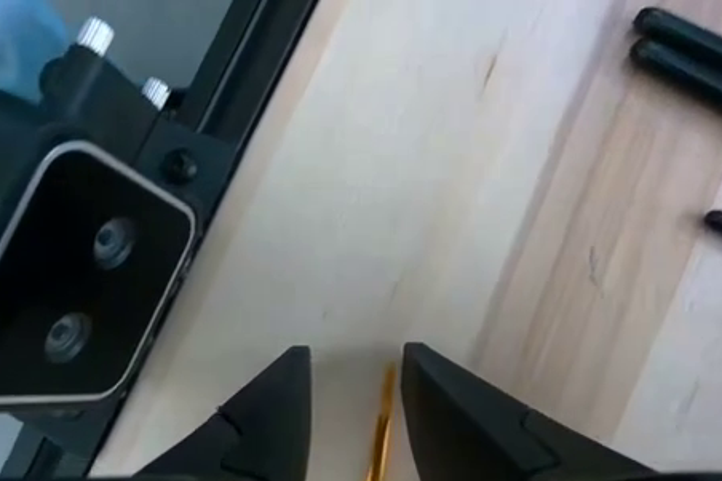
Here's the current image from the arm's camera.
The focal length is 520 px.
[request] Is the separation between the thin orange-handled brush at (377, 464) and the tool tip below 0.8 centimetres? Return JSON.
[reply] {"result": false}
